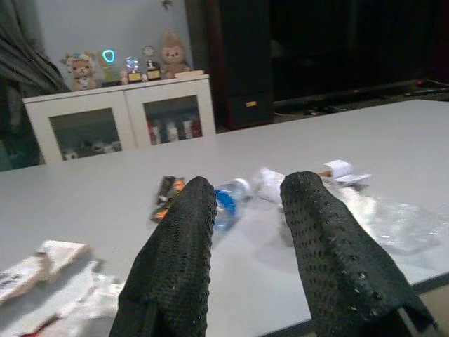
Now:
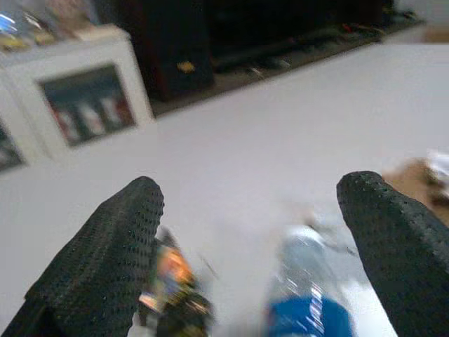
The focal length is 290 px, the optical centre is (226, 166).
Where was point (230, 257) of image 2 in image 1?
hidden
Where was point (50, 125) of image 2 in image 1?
[144, 134]
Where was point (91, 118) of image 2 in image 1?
[172, 133]
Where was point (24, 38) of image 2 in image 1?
[143, 75]
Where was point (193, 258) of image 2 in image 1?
hidden
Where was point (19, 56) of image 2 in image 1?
[137, 86]
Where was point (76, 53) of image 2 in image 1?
[171, 87]
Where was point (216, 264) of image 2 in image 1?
hidden
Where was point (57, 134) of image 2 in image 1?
[147, 141]
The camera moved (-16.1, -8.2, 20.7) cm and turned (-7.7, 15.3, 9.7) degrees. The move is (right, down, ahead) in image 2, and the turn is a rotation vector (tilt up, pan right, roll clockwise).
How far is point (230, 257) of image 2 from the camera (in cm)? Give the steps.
In image 1: hidden, so can't triangulate
Depth by eye ≈ 26.3 cm
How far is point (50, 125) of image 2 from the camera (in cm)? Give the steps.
In image 1: (144, 134)
Lens distortion: small
Corrected for the turn = (144, 134) rotated by (7.7, -15.3, -9.7) degrees = (39, 111)
Parallax in y = 111 - 125 = -14 px
Pixels from centre = 111 - 166 = -55 px
Depth = (focal length × move down - pixels from centre × move ahead) / parallax = (290 × (-8.2) - (-55) × 20.7) / (-14) = (-2378 - (-1138.5)) / (-14) = -1239.5 / (-14) = 88.5 cm
